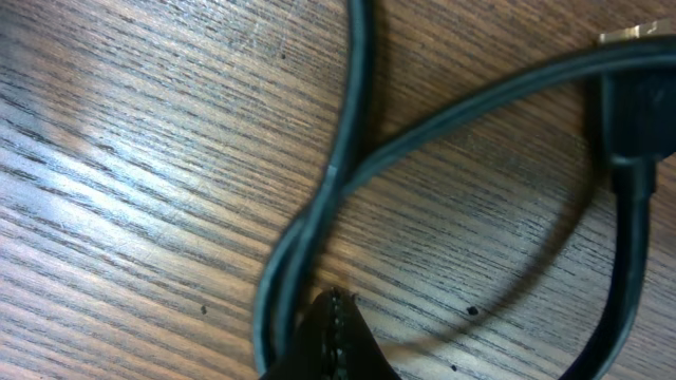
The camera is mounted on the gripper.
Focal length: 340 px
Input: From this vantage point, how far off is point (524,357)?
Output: 10.5 cm.
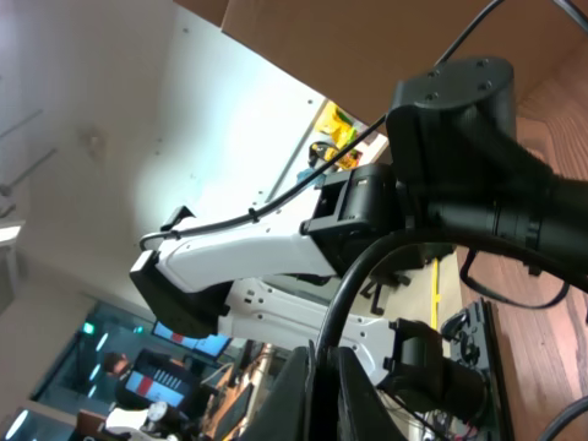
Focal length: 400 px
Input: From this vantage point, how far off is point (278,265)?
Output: 32.3 cm.
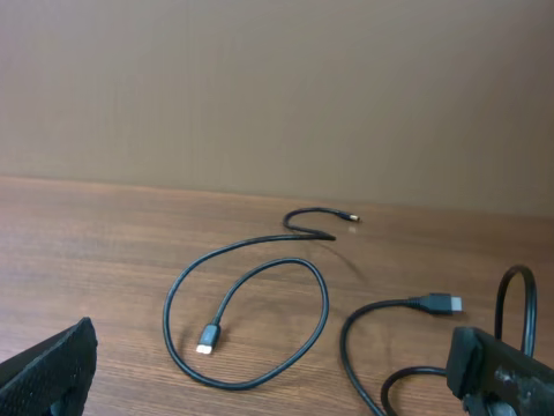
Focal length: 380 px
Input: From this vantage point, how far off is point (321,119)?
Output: 58.4 cm.
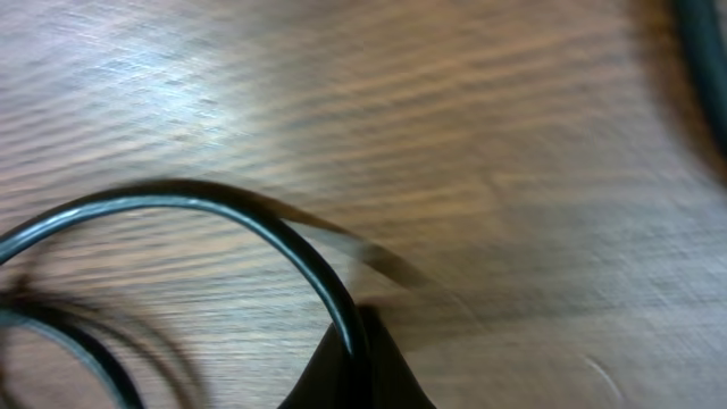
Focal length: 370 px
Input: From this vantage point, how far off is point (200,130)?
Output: 8.3 cm.
